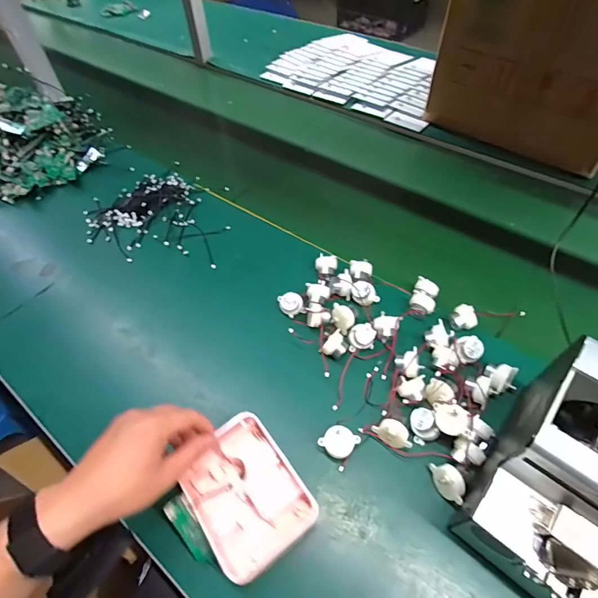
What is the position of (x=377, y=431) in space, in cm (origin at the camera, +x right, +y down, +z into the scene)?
(8.7, 14.8, 42.2)

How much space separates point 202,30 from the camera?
1.029m

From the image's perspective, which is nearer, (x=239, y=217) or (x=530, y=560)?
(x=530, y=560)

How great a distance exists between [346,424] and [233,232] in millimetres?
372

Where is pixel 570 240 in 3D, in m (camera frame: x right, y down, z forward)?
(0.604, -0.130, 0.846)

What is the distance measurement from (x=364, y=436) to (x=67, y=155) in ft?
2.513

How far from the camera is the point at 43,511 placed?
0.295m

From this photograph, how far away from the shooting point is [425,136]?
2.671 feet

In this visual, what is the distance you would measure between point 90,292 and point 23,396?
16.9 centimetres

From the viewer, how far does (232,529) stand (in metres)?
0.381

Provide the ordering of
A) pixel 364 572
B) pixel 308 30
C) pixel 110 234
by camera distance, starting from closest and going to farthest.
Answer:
pixel 364 572, pixel 110 234, pixel 308 30

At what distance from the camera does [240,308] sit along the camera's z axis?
547mm

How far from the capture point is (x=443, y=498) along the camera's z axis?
0.391m

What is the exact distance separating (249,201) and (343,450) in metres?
0.491

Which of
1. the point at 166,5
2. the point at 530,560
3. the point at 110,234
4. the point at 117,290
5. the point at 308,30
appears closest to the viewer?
the point at 530,560

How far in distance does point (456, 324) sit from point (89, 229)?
613 millimetres

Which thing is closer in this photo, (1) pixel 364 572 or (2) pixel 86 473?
(2) pixel 86 473

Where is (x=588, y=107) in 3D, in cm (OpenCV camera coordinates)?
(48.7, -32.3, 64.0)

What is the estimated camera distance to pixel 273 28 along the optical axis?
109.3 cm

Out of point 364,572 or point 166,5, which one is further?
point 166,5

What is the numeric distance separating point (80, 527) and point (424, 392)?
13.93 inches

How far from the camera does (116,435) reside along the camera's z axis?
13.59 inches

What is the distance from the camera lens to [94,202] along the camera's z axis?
2.314 feet
